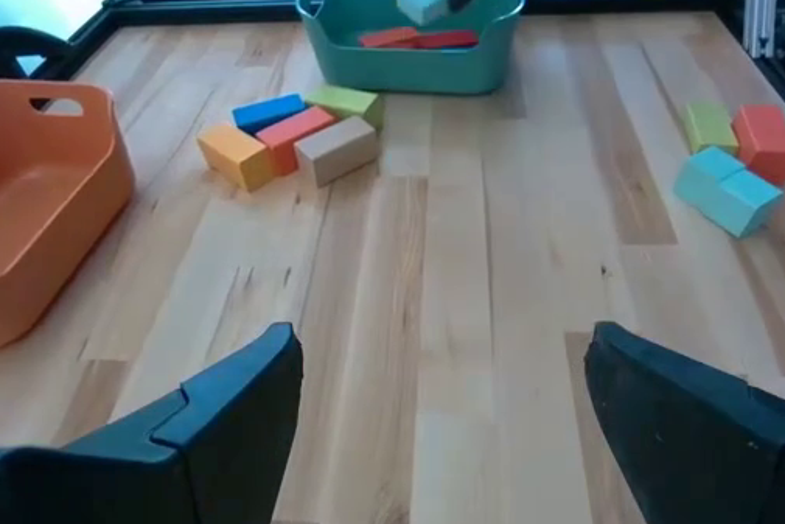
Does the gripper overshoot the orange-red block at x=767, y=139 with its fingertips when it advances 6 inches in its pointing direction? Yes or no?
no
In which horizontal direction in the image should the gripper be moved to increase its clearance from the light blue block at x=711, y=165?
left
Which way, right or left, should the orange-red block at x=767, y=139 be shifted to be centred horizontally in the image?
left
